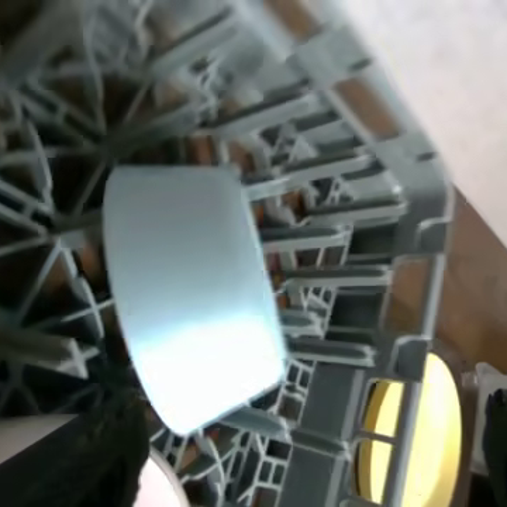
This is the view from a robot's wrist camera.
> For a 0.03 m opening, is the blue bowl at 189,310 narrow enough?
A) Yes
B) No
B)
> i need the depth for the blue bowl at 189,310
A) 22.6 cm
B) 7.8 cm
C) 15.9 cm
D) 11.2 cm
C)
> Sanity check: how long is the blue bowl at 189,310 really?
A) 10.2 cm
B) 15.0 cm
A)
